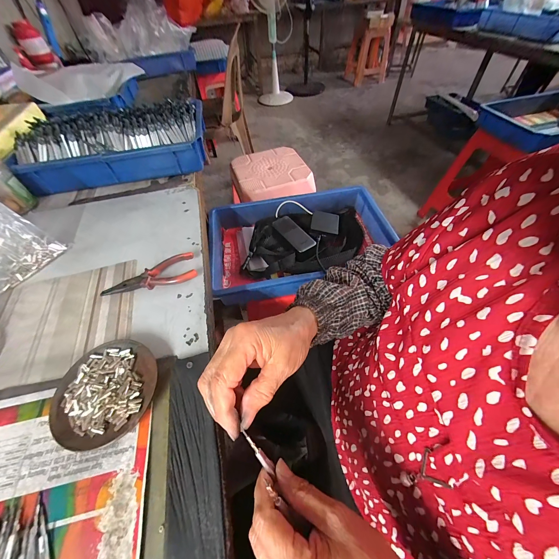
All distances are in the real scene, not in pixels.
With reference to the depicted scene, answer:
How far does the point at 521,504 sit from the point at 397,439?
0.313 feet

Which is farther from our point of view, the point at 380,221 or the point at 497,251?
the point at 380,221

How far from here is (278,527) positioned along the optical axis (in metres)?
0.161

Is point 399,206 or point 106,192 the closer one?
point 106,192

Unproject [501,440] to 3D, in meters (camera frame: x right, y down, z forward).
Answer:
(0.158, 0.115, 0.170)

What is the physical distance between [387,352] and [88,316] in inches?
16.40

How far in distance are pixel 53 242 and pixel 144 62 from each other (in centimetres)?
119.3

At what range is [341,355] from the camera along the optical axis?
0.399 m

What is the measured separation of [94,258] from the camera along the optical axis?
17.03 inches

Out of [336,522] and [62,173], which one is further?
[62,173]

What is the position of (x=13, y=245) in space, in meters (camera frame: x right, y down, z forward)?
(-0.438, -0.056, 0.392)

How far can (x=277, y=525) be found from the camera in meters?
0.162

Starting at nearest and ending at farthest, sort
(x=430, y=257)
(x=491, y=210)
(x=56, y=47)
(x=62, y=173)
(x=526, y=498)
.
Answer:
(x=526, y=498), (x=491, y=210), (x=430, y=257), (x=62, y=173), (x=56, y=47)

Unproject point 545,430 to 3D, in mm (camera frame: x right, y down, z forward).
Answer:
(162, 92, 145)

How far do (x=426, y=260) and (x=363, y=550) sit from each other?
23.5cm

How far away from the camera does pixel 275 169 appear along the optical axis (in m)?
0.944

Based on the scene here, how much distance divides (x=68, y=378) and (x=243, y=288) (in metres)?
0.290

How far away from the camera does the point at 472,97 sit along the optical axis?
1.992 m

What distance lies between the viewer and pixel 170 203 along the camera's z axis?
1.739ft

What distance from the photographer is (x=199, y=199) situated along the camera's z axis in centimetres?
55.5

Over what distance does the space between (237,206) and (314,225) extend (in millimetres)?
220

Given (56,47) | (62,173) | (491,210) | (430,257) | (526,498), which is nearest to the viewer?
(526,498)

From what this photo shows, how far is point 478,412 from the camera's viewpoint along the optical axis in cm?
18.3
